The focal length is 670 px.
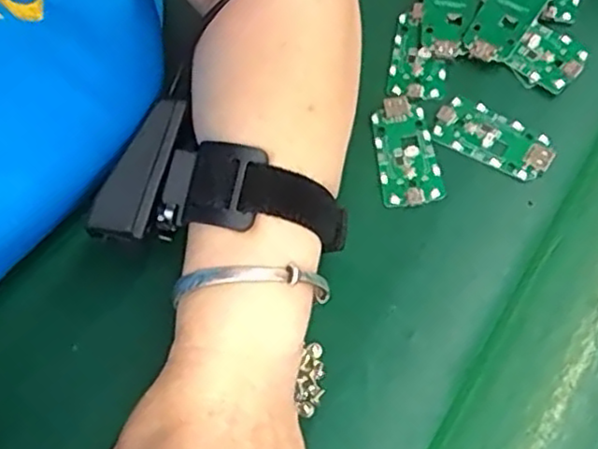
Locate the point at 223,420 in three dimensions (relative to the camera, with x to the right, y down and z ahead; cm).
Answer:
(-2.8, 7.3, 24.8)

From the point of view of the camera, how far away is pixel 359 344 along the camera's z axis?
12.69 inches

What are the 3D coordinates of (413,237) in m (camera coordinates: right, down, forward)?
(0.059, 0.007, 0.342)

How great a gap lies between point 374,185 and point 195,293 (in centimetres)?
13.1

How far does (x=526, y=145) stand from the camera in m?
0.357

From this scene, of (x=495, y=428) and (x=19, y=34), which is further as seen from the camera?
(x=495, y=428)

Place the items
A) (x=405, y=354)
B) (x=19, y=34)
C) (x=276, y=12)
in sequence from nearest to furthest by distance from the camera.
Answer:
(x=19, y=34) → (x=276, y=12) → (x=405, y=354)

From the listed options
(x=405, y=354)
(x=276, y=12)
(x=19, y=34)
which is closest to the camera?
(x=19, y=34)

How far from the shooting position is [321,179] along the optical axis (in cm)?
28.2

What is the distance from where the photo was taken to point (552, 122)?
365 mm

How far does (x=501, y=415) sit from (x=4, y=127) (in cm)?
25.3

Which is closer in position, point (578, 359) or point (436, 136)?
point (578, 359)

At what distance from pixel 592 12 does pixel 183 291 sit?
29.3cm

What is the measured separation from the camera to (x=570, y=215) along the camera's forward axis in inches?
13.75

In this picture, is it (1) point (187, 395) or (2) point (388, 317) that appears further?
(2) point (388, 317)

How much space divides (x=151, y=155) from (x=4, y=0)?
0.289 feet

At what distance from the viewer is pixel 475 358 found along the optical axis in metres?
0.324

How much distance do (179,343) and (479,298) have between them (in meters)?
0.154

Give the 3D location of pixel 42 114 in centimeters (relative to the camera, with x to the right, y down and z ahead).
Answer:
(-10.4, -4.5, 27.4)

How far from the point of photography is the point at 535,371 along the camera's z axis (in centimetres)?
32.0

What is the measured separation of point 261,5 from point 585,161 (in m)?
0.196

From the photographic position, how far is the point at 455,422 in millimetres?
312

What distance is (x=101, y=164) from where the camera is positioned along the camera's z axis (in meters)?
0.308
